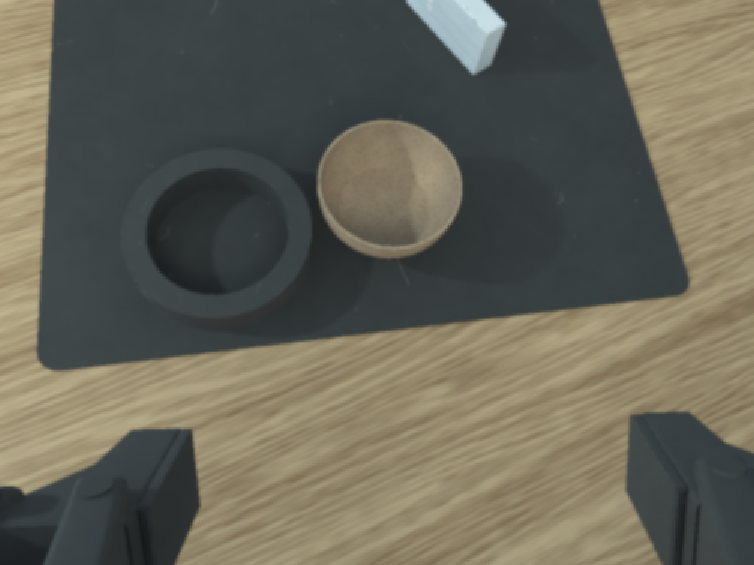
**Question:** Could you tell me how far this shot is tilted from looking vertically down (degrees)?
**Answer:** 20°

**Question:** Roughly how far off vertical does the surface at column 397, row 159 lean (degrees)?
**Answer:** 35°

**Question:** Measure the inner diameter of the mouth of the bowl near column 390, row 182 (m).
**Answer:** 0.078 m

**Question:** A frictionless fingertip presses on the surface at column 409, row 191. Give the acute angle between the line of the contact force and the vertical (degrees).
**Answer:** 0°

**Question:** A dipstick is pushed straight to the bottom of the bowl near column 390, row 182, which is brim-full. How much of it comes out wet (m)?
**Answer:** 0.034 m

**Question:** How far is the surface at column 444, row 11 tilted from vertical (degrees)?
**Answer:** 0°

